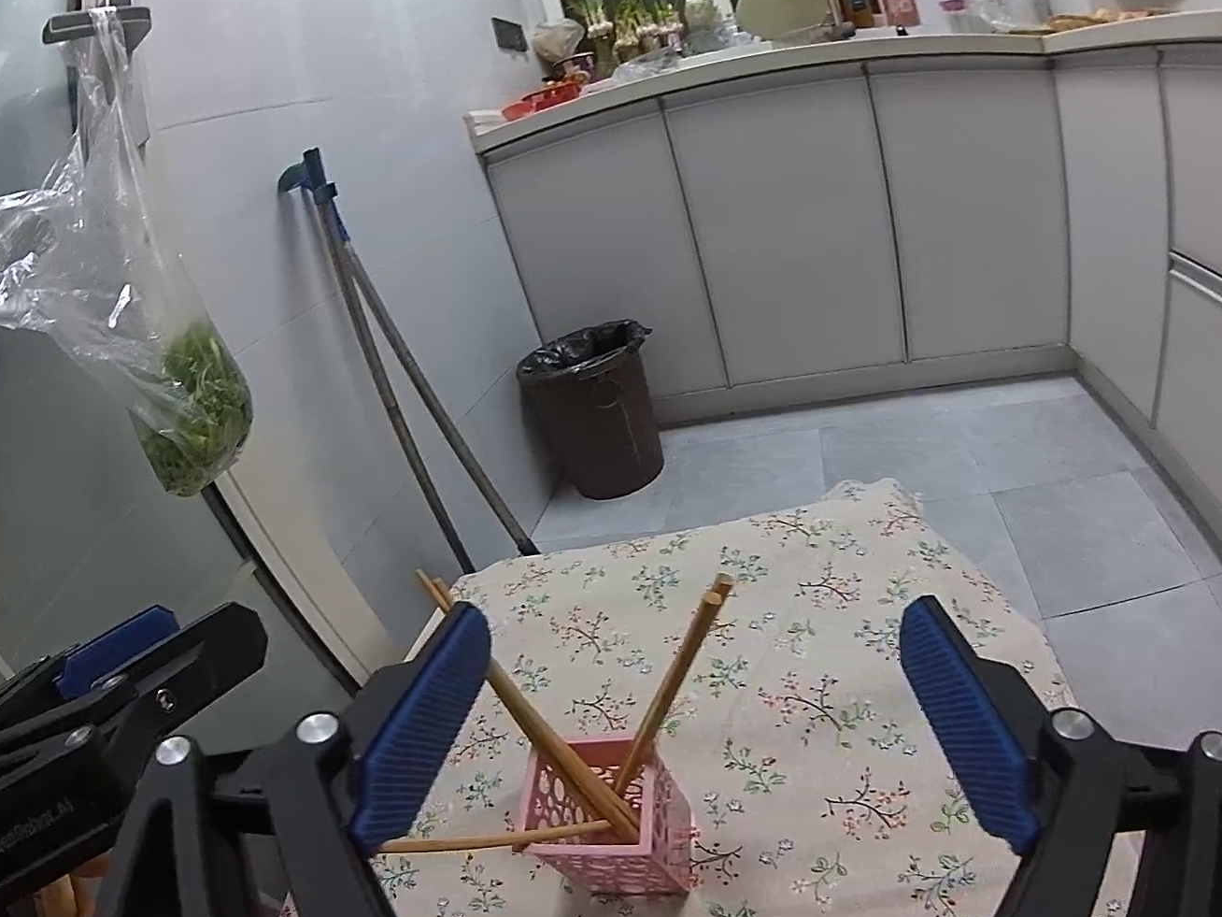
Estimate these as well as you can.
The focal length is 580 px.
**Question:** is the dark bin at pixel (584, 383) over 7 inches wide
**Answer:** yes

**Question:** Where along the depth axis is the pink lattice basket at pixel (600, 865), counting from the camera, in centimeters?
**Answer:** around 25.9 centimeters

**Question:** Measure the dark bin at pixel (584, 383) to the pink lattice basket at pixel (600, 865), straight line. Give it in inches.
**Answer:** around 34.3 inches

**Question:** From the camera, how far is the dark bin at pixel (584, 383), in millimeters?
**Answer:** around 1038 millimeters

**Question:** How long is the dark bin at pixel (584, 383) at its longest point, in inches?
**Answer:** around 14.4 inches

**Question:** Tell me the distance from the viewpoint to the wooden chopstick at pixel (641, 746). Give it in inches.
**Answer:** around 10.9 inches

